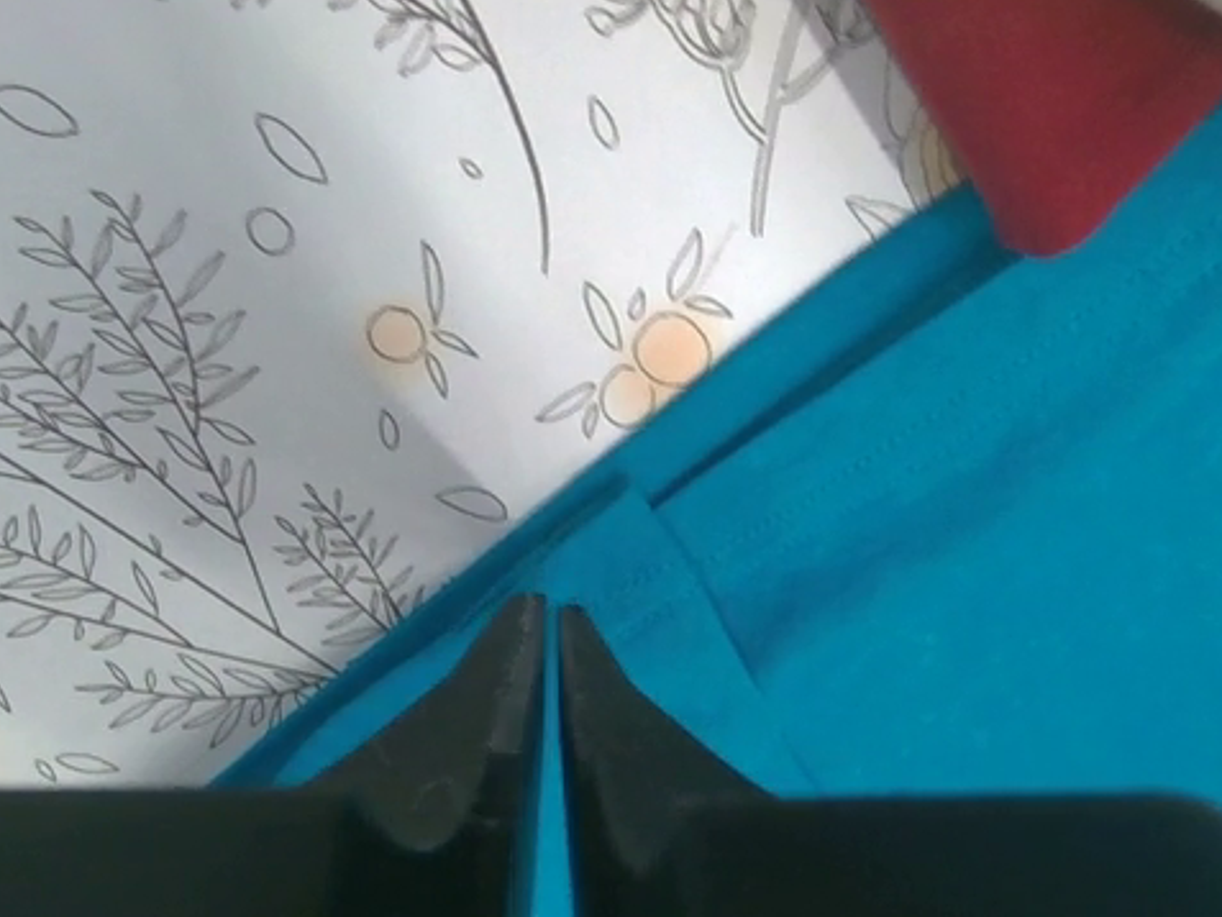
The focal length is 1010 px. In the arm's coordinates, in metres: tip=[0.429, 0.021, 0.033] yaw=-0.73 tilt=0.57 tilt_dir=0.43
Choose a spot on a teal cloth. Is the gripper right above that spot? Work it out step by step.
Teal cloth: at (1002, 521)
Going straight down, the gripper lands at: (523, 584)
Offset right in the picture ~ 0.085 m
Offset up in the picture ~ 0.005 m
Picture right, in the arm's axes = (cos(yaw), sin(yaw)) = (cos(-0.73), sin(-0.73)) = (0.745, -0.667)
Picture up, in the arm's axes = (-sin(yaw), cos(yaw)) = (0.667, 0.745)
Move = offset right * picture right + offset up * picture up = 0.085 * (0.745, -0.667) + 0.005 * (0.667, 0.745) = (0.067, -0.053) m
Goal = tip + move = (0.429, 0.021) + (0.067, -0.053) = (0.496, -0.032) m
Length of the move = sqrt(0.067**2 + (-0.053)**2) = 0.085 m
Lined up (within 0.02 m)? 0.085 >= 0.02, so no
